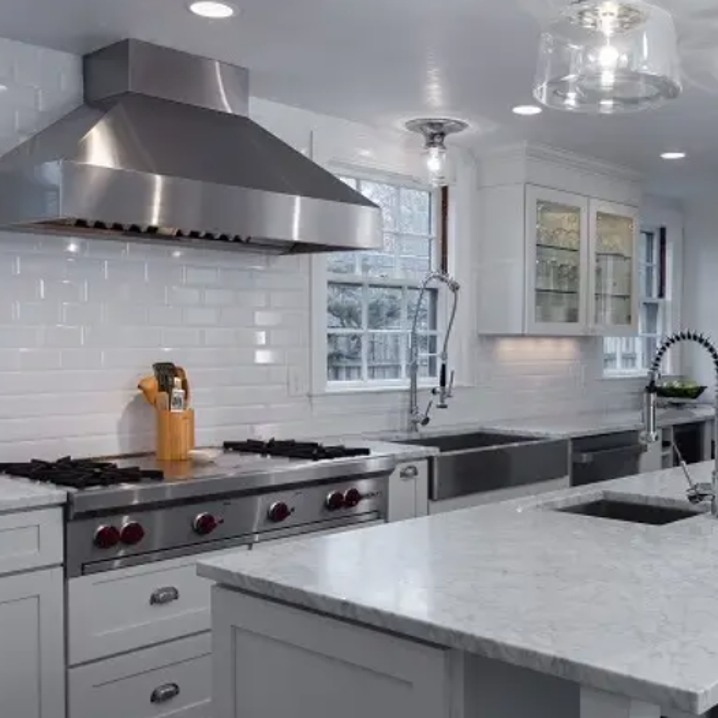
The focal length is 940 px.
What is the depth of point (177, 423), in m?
3.521
